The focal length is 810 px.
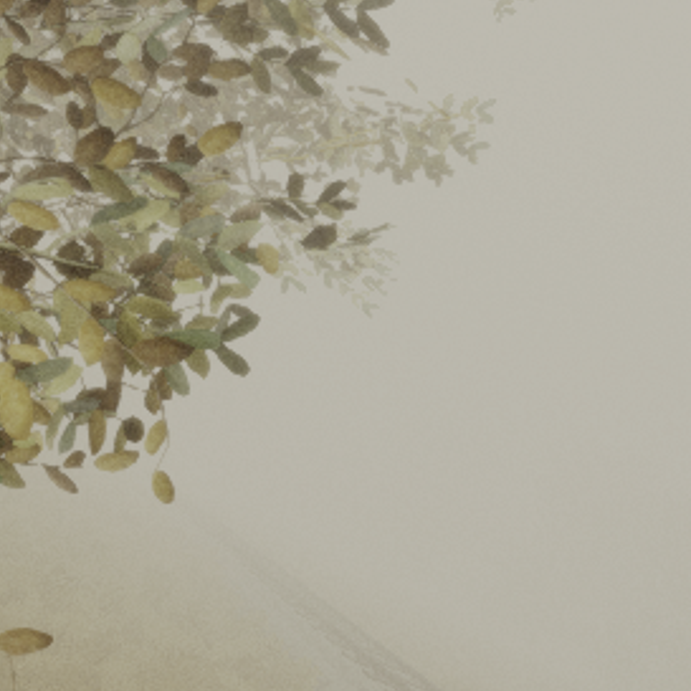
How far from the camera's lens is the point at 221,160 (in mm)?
8104

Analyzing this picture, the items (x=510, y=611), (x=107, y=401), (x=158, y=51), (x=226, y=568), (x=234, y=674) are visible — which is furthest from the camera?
(x=510, y=611)

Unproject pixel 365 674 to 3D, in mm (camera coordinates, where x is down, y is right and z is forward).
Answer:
(6612, 579, 16775)

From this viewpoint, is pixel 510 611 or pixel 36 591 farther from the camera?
pixel 510 611

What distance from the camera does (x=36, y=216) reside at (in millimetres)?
2839

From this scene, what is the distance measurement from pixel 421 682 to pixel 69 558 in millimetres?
8157

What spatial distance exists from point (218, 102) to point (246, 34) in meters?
4.39

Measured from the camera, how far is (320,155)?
25.2 ft

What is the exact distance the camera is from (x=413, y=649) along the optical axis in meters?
26.4

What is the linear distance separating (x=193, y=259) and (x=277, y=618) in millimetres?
18530

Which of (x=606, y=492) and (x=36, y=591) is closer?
(x=36, y=591)

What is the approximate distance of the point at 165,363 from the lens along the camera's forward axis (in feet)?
8.69

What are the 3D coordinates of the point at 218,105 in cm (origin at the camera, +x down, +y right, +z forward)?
(-218, -106, 759)

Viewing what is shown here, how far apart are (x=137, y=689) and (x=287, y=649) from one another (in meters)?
7.45

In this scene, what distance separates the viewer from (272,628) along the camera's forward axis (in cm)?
1859

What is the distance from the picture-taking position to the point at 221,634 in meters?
16.2

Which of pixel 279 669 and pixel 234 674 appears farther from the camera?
pixel 279 669

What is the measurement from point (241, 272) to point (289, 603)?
68.1 feet

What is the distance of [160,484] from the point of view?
252 cm

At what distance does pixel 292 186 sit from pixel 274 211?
0.76 feet

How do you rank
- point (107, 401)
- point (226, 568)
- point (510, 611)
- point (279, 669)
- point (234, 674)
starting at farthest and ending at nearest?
point (510, 611) → point (226, 568) → point (279, 669) → point (234, 674) → point (107, 401)
